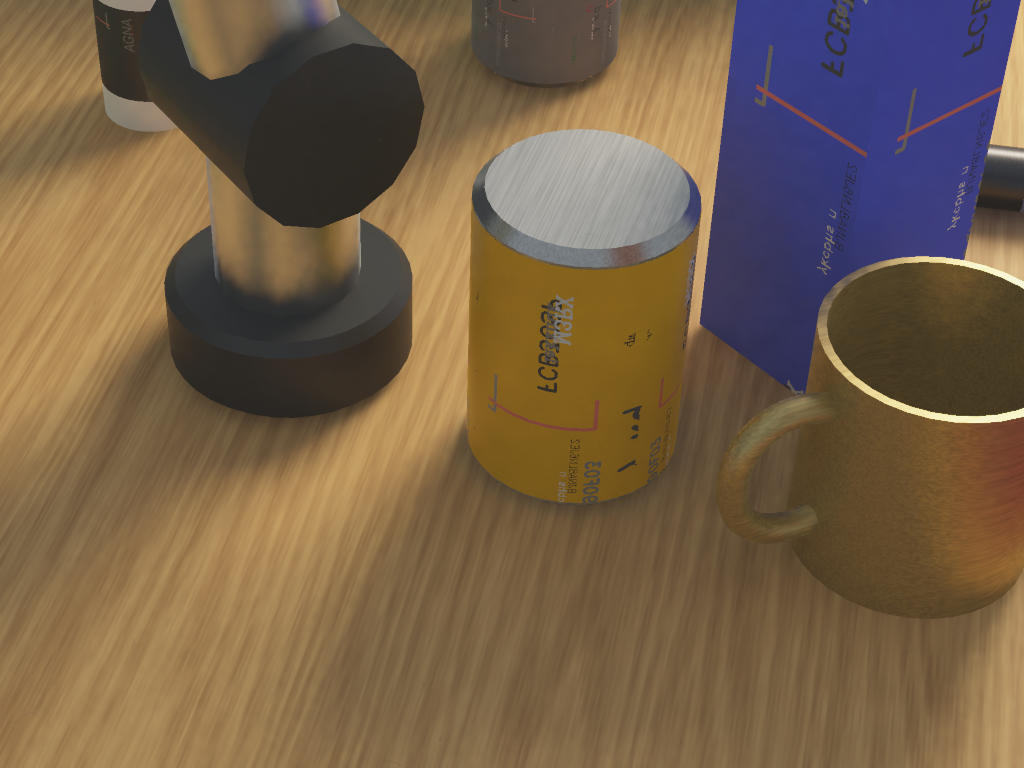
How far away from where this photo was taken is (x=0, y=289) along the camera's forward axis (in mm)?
792

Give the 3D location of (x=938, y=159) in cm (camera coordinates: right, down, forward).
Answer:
(14.6, -7.7, 70.8)

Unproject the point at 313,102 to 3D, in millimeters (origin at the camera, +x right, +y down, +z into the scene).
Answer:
(-63, -90, 661)

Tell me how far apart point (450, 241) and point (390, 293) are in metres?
0.088

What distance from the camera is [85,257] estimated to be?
2.653ft

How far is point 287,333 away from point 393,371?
0.156ft

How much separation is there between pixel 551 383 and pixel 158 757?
0.560ft

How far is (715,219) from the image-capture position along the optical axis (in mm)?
754

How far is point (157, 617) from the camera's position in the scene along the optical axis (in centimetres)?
66.7

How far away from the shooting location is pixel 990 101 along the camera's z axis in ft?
2.331

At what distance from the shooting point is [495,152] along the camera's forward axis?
872 millimetres

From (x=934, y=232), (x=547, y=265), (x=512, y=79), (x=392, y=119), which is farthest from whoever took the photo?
(x=512, y=79)

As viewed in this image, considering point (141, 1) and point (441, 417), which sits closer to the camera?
point (441, 417)

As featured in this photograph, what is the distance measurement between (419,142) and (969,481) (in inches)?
12.84

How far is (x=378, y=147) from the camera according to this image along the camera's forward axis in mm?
689

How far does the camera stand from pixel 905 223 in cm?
71.7

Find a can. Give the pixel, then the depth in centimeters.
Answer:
(579, 314), 65.2 centimeters

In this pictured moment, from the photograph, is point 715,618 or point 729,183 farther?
point 729,183
